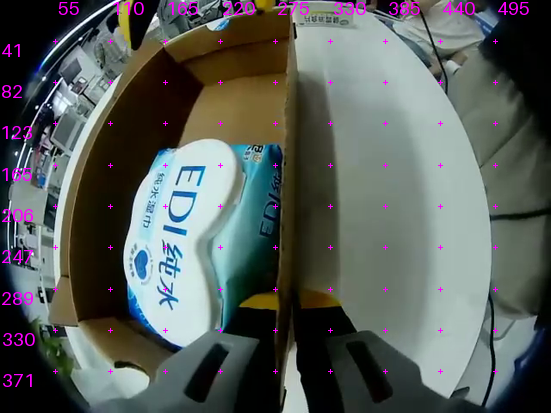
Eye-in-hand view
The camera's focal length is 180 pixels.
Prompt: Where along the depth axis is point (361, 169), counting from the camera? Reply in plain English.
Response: The estimated depth of point (361, 169) from the camera is 5.4in.

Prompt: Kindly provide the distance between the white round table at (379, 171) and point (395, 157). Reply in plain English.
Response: From the white round table at (379, 171) to point (395, 157) it is 1.0in.

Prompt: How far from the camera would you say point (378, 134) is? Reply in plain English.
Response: Measured from the camera, point (378, 134) is 5.6in away.

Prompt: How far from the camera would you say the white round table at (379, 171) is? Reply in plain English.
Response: Measured from the camera, the white round table at (379, 171) is 5.3in away.

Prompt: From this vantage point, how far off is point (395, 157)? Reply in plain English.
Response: From the lens, point (395, 157) is about 5.4in away.

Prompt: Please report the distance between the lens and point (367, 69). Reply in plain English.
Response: The photo places point (367, 69) at a depth of 6.6in.

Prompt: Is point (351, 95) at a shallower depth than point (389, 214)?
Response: no

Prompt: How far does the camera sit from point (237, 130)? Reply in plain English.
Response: Point (237, 130) sits 6.3in from the camera.

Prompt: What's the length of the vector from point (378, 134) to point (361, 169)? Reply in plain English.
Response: The distance of point (378, 134) from point (361, 169) is about 1.7in.

